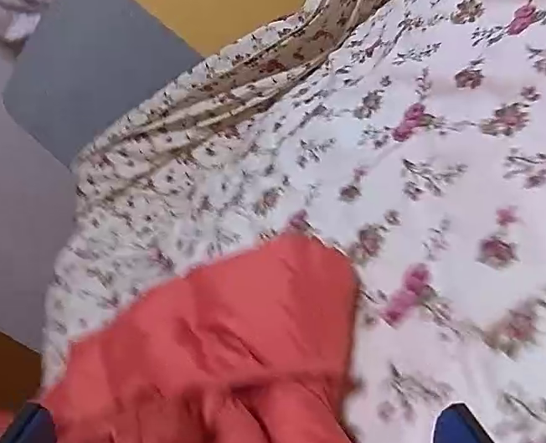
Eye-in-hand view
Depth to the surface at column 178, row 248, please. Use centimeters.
65.0 centimeters or so.
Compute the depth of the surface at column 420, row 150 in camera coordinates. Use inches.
11.8 inches.
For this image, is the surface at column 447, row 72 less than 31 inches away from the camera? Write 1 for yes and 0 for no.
1
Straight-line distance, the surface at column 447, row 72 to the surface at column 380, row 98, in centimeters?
I'd say 6.0 centimeters.
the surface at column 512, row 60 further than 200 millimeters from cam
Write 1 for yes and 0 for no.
1
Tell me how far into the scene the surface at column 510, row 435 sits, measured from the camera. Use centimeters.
About 15.2 centimeters.
